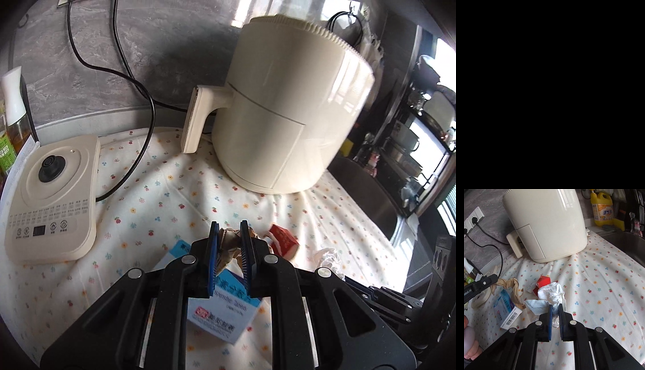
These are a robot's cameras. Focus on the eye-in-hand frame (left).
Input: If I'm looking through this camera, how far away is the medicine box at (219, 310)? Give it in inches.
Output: 4.9 in
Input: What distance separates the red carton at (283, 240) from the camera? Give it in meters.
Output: 0.202 m
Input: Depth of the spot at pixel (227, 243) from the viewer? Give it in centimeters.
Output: 11.5 cm
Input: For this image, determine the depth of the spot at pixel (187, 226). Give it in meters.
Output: 0.208 m
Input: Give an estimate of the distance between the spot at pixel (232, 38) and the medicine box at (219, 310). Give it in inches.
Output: 17.3 in
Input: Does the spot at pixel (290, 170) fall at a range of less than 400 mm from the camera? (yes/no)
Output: Yes
